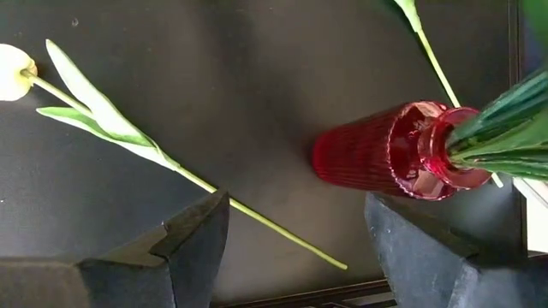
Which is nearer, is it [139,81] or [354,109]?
[139,81]

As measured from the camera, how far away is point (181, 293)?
0.063 m

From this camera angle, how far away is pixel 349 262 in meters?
0.257

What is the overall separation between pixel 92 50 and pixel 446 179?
0.813ft

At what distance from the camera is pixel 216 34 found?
0.226m

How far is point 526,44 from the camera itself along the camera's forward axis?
29.0 cm

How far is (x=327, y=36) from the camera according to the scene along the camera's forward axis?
245mm

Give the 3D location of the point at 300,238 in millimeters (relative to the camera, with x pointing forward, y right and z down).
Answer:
(247, 22, 73)

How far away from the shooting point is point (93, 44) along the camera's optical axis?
20.7 cm

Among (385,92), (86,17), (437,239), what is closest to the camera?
(437,239)

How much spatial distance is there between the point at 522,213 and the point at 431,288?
0.322m

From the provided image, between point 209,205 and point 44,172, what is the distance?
191 millimetres

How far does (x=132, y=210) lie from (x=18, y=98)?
0.371 ft

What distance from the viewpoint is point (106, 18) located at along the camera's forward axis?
20.9 centimetres

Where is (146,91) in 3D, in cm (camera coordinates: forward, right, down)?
(21.6, -10.1, -5.1)

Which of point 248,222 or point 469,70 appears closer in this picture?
point 248,222

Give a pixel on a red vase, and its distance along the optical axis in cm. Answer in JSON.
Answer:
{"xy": [377, 154], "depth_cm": 15.0}

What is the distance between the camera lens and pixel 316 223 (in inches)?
9.81
